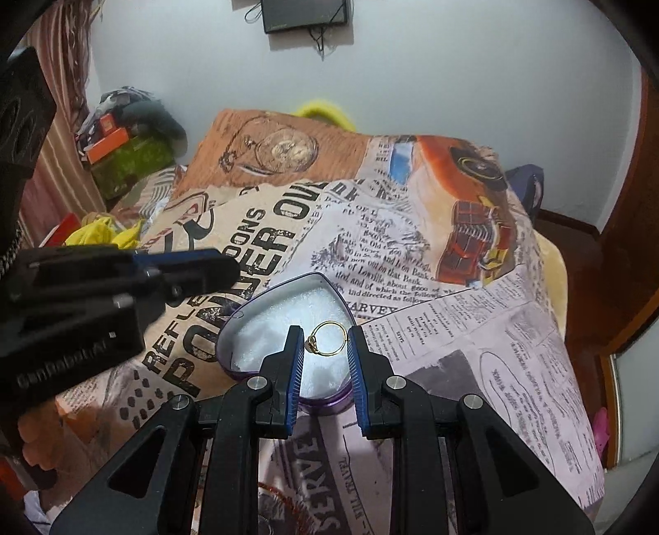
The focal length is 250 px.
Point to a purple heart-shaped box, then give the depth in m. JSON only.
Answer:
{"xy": [263, 304], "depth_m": 0.193}

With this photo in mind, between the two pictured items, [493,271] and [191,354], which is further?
[493,271]

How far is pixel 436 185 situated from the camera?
42.9cm

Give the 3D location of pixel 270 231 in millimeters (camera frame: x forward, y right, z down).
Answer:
(269, -55, -45)

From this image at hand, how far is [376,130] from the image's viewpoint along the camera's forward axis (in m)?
1.15

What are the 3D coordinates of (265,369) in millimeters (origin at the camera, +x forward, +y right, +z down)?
(87, -20, 36)

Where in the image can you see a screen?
[304,15]

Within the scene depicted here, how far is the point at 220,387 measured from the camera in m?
0.17

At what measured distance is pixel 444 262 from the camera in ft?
0.82

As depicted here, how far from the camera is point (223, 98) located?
112.9 centimetres

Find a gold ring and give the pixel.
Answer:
(327, 338)

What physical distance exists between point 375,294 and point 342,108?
122.4 cm

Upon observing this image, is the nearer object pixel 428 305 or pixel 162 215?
pixel 428 305

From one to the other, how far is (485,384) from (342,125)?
1.31 m

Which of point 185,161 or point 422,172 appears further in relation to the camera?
point 185,161

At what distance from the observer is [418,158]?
19.55 inches

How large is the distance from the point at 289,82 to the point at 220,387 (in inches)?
54.06

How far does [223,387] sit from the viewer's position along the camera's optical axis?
0.555 feet

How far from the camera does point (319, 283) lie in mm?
202

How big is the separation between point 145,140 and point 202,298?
62.04 inches
